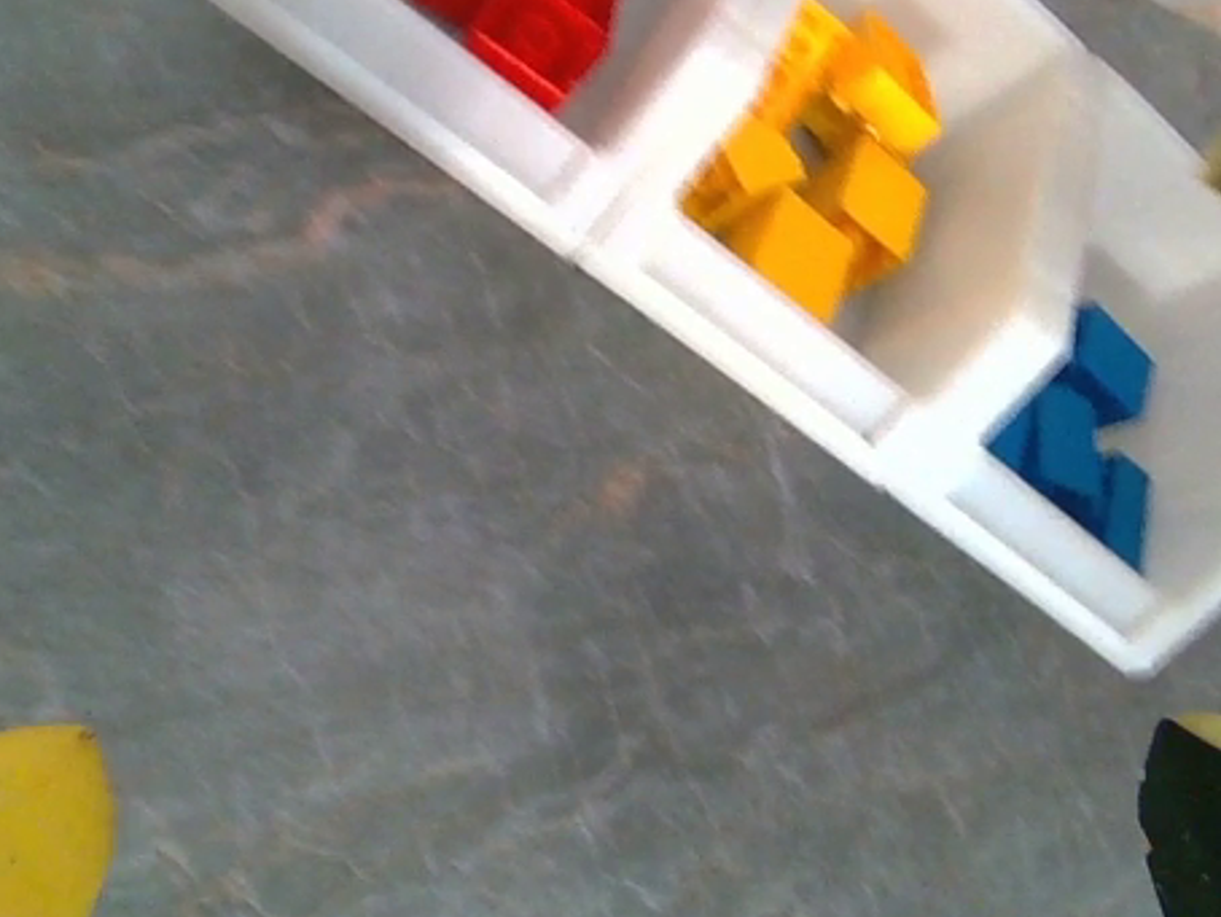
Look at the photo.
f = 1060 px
If the yellow lego at (783,235) and the red lego at (531,33) traded places in a tray, with the yellow lego at (783,235) moving to where the red lego at (531,33) is, which way in the image would the yellow lego at (783,235) move, right or left? Format: JSON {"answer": "left"}
Horizontally speaking, is the red lego at (531,33) between the yellow lego at (783,235) and the right edge of the image? Format: JSON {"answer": "no"}
